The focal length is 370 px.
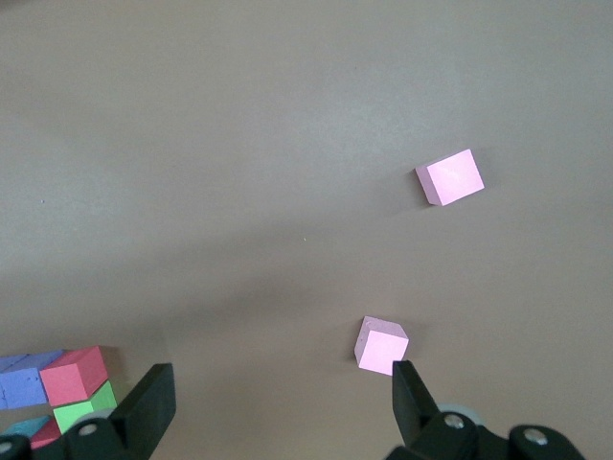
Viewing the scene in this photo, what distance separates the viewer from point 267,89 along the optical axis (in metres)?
0.550

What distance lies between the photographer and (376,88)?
0.547m

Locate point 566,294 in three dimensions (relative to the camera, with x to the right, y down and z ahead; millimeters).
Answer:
(413, 101, 588)

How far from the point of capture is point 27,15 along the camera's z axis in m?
0.541

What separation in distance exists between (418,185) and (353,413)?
39.3 centimetres

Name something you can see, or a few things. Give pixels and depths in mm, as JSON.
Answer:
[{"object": "tilted pink block", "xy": [380, 346], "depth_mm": 542}]

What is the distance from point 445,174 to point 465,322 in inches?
9.90

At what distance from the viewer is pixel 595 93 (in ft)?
1.781

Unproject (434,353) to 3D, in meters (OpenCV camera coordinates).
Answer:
(0.206, 0.199, 0.605)

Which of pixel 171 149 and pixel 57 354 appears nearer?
pixel 171 149

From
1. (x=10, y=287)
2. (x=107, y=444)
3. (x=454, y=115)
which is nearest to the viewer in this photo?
(x=107, y=444)

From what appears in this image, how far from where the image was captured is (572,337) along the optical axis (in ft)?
1.962

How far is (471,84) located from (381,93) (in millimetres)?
133

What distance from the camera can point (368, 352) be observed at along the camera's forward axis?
543 mm

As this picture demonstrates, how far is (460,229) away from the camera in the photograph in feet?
1.888

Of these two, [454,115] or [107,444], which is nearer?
[107,444]

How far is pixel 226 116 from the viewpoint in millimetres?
557

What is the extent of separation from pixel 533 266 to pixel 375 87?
373 millimetres
